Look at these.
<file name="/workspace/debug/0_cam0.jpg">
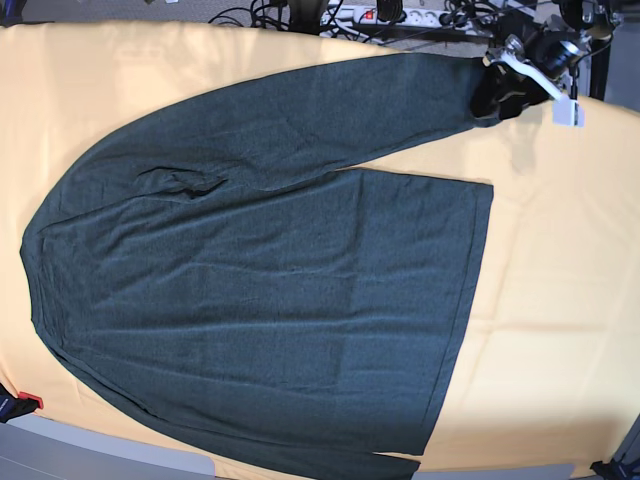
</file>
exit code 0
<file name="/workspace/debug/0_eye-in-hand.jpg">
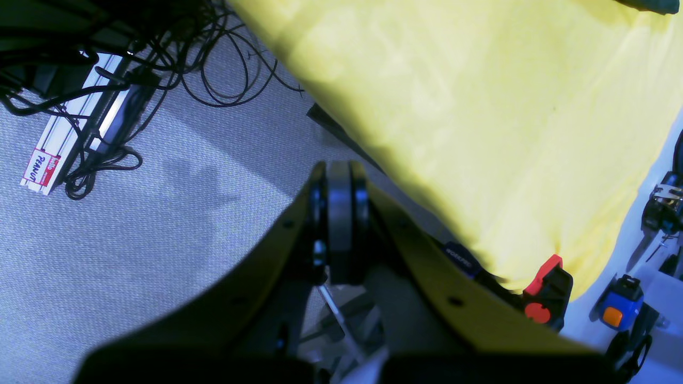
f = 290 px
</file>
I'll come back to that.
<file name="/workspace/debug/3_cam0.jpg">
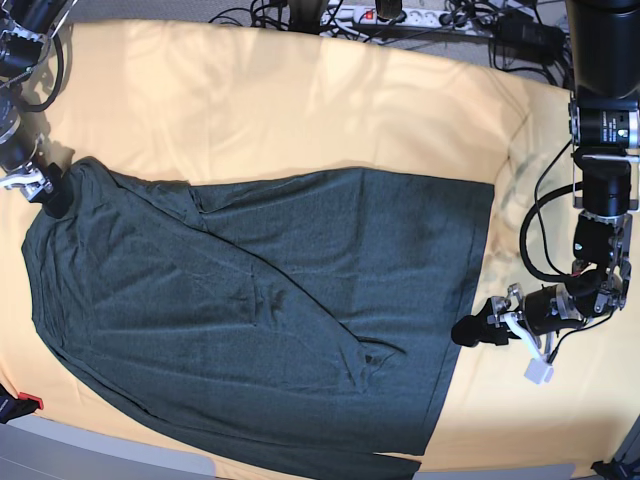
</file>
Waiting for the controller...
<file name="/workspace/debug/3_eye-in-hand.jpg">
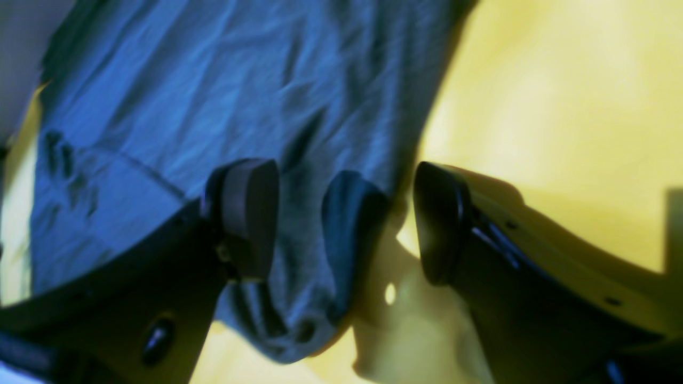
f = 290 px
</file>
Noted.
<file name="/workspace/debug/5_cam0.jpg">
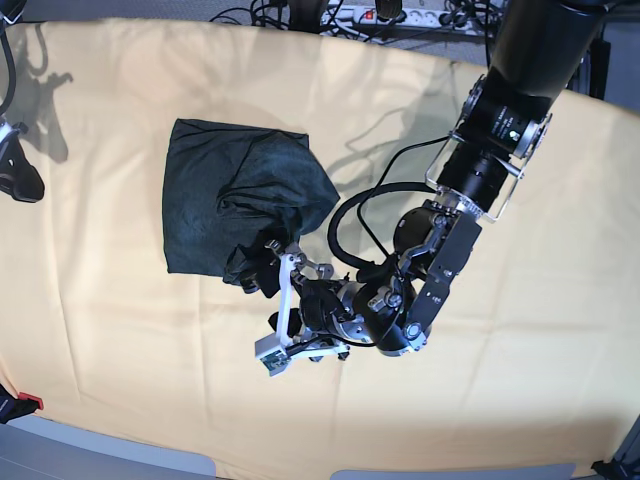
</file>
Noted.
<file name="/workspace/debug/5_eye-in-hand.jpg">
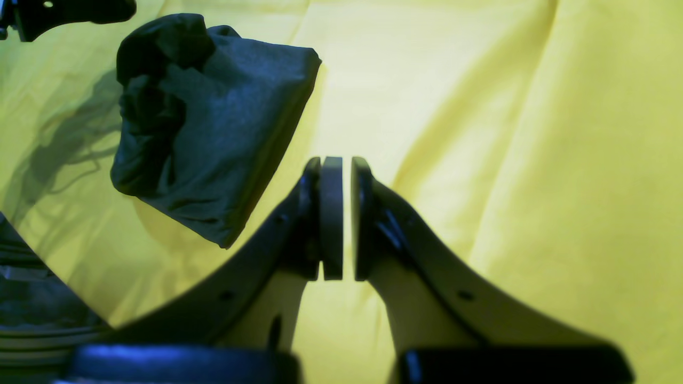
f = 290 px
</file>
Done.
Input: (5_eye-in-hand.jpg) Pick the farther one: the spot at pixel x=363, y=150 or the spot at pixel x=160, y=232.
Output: spot at pixel x=160, y=232
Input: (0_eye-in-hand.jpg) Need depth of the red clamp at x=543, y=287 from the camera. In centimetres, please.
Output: 31.5
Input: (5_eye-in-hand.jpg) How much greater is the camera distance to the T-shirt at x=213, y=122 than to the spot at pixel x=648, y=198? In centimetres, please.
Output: 7.8
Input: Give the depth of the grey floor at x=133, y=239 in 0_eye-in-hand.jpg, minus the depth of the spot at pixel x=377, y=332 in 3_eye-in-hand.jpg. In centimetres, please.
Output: 69.9
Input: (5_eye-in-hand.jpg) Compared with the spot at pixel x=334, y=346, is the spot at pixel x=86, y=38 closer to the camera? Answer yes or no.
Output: no
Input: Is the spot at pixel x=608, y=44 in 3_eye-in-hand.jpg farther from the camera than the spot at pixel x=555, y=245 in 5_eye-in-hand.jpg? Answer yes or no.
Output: no
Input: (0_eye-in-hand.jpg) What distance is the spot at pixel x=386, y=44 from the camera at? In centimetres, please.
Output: 14.5
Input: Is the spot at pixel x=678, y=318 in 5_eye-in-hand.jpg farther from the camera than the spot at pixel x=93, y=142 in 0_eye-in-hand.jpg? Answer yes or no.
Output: no
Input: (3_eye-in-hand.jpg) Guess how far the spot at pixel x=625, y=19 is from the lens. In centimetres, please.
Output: 8.4
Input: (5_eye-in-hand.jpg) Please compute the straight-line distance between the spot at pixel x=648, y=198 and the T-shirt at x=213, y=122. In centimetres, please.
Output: 34.8
